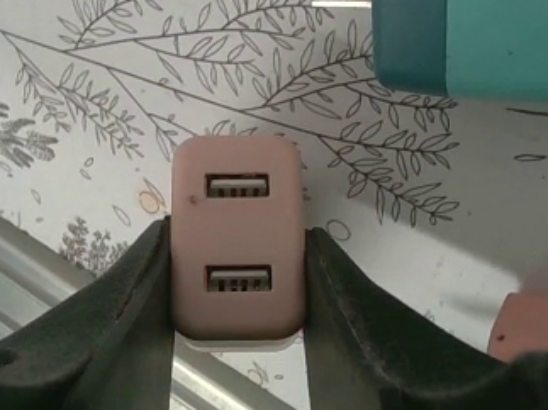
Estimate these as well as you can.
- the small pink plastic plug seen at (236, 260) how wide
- Approximately 1.0 inches.
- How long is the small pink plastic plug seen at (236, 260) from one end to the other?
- Approximately 1.6 inches.
